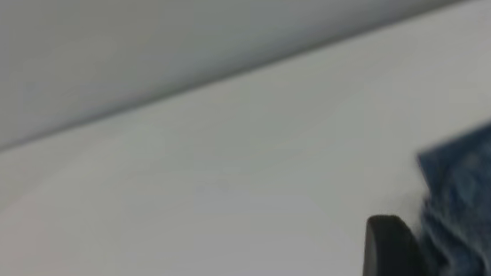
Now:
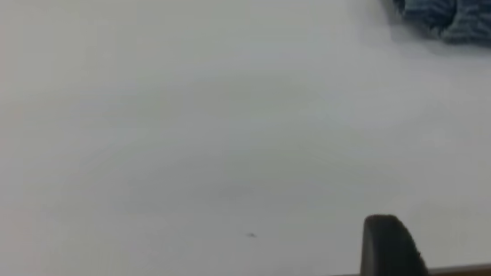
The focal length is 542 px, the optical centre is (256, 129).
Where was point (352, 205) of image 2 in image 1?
out of view
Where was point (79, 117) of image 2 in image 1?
out of view
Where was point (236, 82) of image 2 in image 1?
out of view
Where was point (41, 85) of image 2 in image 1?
out of view
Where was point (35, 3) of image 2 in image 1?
out of view
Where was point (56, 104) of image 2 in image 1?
out of view
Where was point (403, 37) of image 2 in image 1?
out of view
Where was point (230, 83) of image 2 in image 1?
out of view
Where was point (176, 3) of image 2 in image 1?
out of view
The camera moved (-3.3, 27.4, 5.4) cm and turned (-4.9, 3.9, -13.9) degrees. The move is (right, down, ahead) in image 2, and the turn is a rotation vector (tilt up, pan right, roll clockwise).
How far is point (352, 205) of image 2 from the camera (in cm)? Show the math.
Same point in image 1: out of view, so can't triangulate
Depth ≈ 39.9 cm
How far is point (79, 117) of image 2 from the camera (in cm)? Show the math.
Same point in image 1: out of view, so can't triangulate
Depth ≈ 46.0 cm
